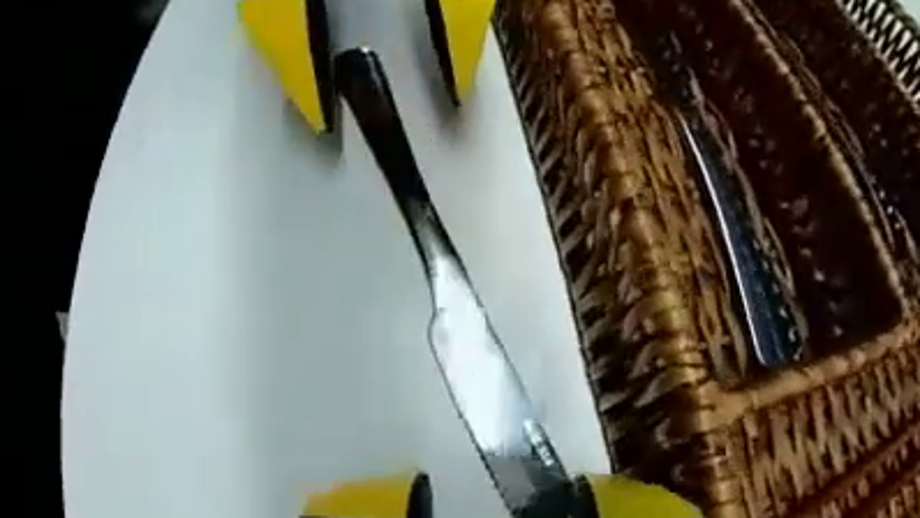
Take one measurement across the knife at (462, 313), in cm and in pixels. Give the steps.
True span ≈ 1.7 cm
Edge pixels: (428, 330), (482, 305)
Span in pixels = √((482 − 428)² + (330 − 305)²) = 60 px
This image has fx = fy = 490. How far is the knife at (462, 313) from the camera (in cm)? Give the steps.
Distance from the camera = focal length × true span ÷ span in pixels = 490 × 1.7 ÷ 60 = 13.9 cm
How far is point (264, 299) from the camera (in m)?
0.137
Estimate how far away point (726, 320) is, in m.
0.145
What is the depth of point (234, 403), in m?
0.123
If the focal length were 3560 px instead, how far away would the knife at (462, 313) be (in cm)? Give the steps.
Distance from the camera = focal length × true span ÷ span in pixels = 3560 × 1.7 ÷ 60 = 100.9 cm
